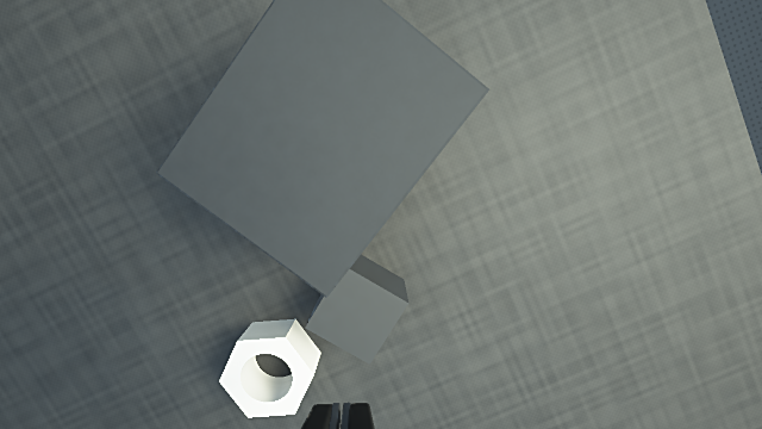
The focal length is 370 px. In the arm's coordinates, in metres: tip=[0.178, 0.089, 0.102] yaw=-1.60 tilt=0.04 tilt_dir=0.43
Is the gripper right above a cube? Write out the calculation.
Cube: pixel (361, 309)
Going straight down, the gripper lands at: (356, 320)
Offset right in the image ≈ 0.003 m
Offset up in the image ≈ 0.005 m
Image right, in the arm's axes = (cos(yaw), sin(yaw)) = (cos(-1.60), sin(-1.60)) = (-0.029, -1.000)
Image up, in the arm's axes = (-sin(yaw), cos(yaw)) = (1.000, -0.029)
Move = offset right × image right + offset up × image up = 0.003 × (-0.029, -1.000) + 0.005 × (1.000, -0.029) = (0.005, -0.003) m
Target = tip + move = (0.178, 0.089) + (0.005, -0.003) = (0.183, 0.086) m
Length of the move = √(0.005² + (-0.003)²) = 0.006 m
Lined up (within 0.02 m)? 0.006 < 0.02, so yes
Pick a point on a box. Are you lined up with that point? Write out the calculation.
Box: pixel (320, 131)
Going straight down, the gripper lands at: (356, 320)
Offset right in the image ≈ -0.005 m
Offset up in the image ≈ 0.074 m
Image right, in the arm's axes = (cos(yaw), sin(yaw)) = (cos(-1.60), sin(-1.60)) = (-0.029, -1.000)
Image up, in the arm's axes = (-sin(yaw), cos(yaw)) = (1.000, -0.029)
Move = offset right × image right + offset up × image up = -0.005 × (-0.029, -1.000) + 0.074 × (1.000, -0.029) = (0.074, 0.003) m
Target = tip + move = (0.178, 0.089) + (0.074, 0.003) = (0.252, 0.092) m
Length of the move = √(0.074² + 0.003²) = 0.074 m
Lined up (within 0.02 m)? 0.074 ≥ 0.02, so no
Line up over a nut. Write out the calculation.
Nut: pixel (261, 385)
Going straight down, the gripper lands at: (356, 320)
Offset right in the image ≈ -0.050 m
Offset up in the image ≈ -0.043 m
Image right, in the arm's axes = (cos(yaw), sin(yaw)) = (cos(-1.60), sin(-1.60)) = (-0.029, -1.000)
Image up, in the arm's axes = (-sin(yaw), cos(yaw)) = (1.000, -0.029)
Move = offset right × image right + offset up × image up = -0.050 × (-0.029, -1.000) + (-0.043) × (1.000, -0.029) = (-0.042, 0.051) m
Target = tip + move = (0.178, 0.089) + (-0.042, 0.051) = (0.136, 0.140) m
Length of the move = √((-0.042)² + 0.051²) = 0.066 m
Lined up already (within 0.02 m)? 0.066 ≥ 0.02, so no
